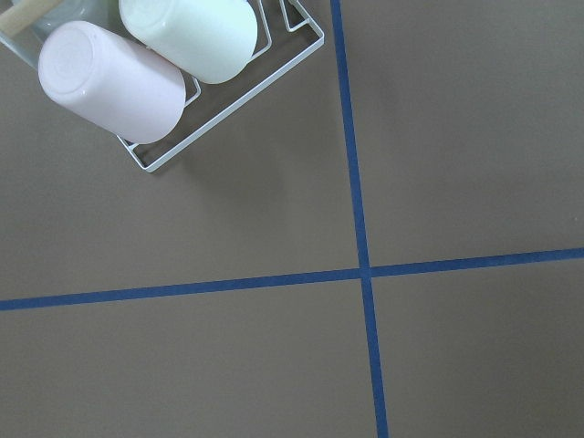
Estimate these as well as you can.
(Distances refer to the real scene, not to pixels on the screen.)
Query: Checking: how far is the spot at (180, 232) from the spot at (191, 19)? Use a full sentence.
Result: Measured point to point, the spot at (180, 232) and the spot at (191, 19) are 20.0 cm apart.
Query: Which is closer to the camera if you compare the spot at (191, 19) and the spot at (516, 23)? Use a full sentence.
Result: Of the spot at (191, 19) and the spot at (516, 23), the camera is closer to the spot at (191, 19).
Query: How much is the distance from the spot at (74, 347) to the spot at (77, 314)? Use a full sentence.
Result: In the real scene, the spot at (74, 347) and the spot at (77, 314) are separated by 3.1 cm, point to point.
Query: Depth reading at the spot at (77, 314)? Use a full sentence.
Result: The camera sees the spot at (77, 314) at a depth of 40.9 cm.
Query: Tell me if the spot at (74, 347) is nearer to the camera than 30 cm.
Result: No.
Query: How far do you reckon the spot at (266, 50) is from the spot at (516, 23)? Use a full sentence.
Result: The actual distance between the spot at (266, 50) and the spot at (516, 23) is close to 25.0 cm.
Query: how about the spot at (180, 232), is it farther than 19 cm from the camera
Result: Yes.
